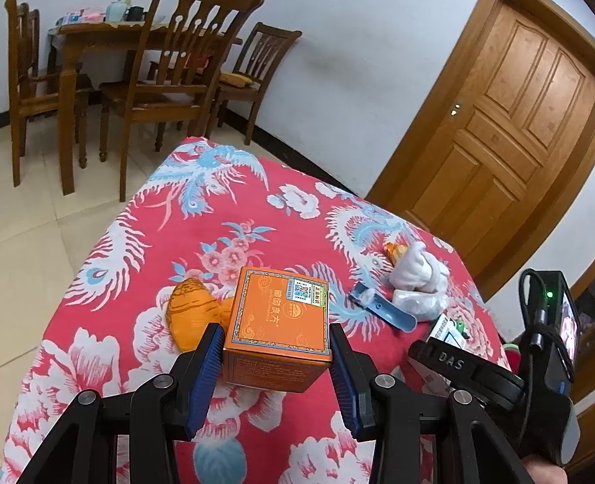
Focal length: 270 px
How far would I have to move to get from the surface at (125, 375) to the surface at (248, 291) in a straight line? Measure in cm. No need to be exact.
about 10cm
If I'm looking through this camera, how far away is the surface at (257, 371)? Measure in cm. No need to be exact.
about 11cm
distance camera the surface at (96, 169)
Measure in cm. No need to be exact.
about 102cm
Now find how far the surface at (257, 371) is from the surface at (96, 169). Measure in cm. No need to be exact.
about 140cm
